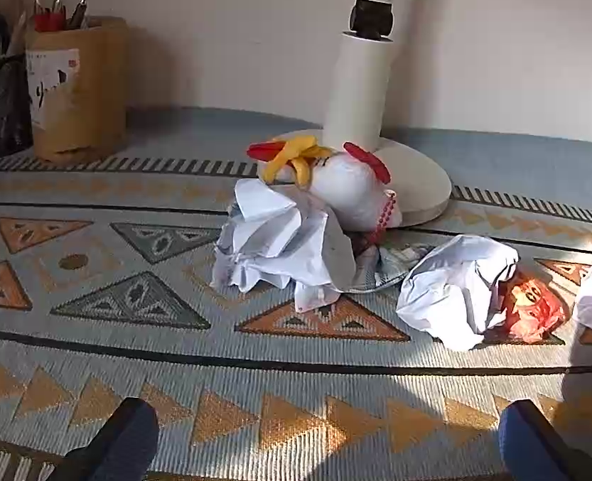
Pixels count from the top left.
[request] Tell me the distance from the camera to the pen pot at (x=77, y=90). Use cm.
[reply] 30.7 centimeters.
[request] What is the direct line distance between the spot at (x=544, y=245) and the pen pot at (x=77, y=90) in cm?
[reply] 39.0 centimeters.
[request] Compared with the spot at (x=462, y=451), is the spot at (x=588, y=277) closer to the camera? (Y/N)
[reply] N.
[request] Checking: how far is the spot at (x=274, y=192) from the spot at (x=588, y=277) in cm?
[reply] 19.1 centimeters.
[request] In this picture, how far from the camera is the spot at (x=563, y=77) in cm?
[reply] 37.9 centimeters.
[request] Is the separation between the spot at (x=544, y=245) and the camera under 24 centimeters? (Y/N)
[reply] N.
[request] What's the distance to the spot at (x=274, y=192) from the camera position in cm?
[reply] 19.4 centimeters.
